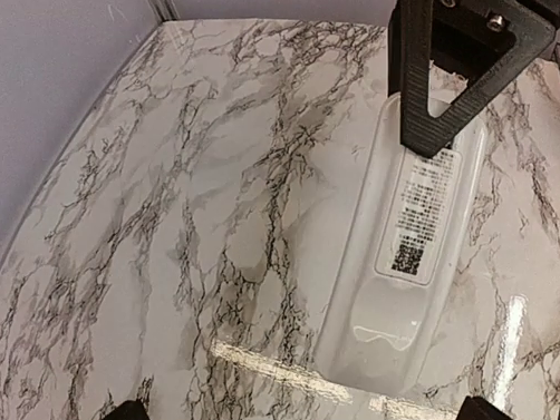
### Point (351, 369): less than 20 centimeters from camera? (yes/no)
yes

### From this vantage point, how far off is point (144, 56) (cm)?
61.3 centimeters.

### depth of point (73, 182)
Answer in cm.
Close to 49.3 centimeters.

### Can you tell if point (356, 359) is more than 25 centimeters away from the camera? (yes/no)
no

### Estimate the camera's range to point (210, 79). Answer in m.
The camera is 0.531 meters from point (210, 79).

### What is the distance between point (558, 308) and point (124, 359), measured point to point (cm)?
About 43.9 centimeters.

